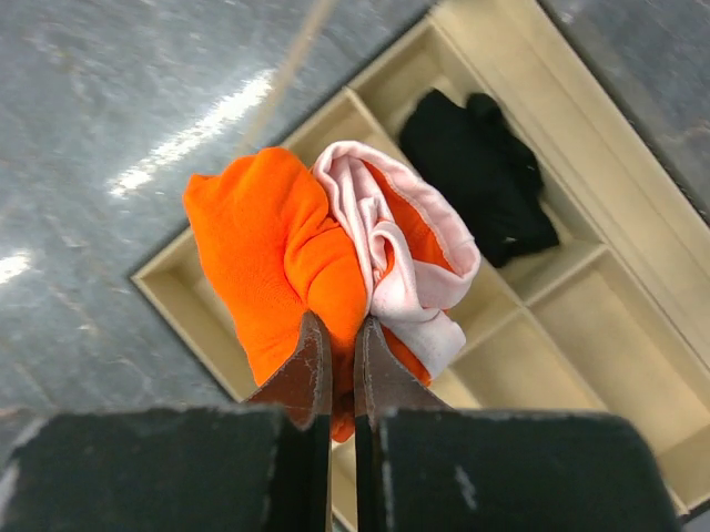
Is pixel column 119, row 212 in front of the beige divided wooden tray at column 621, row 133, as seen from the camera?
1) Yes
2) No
2
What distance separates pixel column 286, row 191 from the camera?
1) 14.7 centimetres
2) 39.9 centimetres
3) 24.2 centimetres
1
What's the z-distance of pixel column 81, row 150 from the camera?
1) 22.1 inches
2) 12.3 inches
2
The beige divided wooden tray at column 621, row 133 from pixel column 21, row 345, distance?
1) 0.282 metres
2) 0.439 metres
2
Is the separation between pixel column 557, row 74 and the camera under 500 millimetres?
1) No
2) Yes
2
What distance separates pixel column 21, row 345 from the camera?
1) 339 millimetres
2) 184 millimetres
1
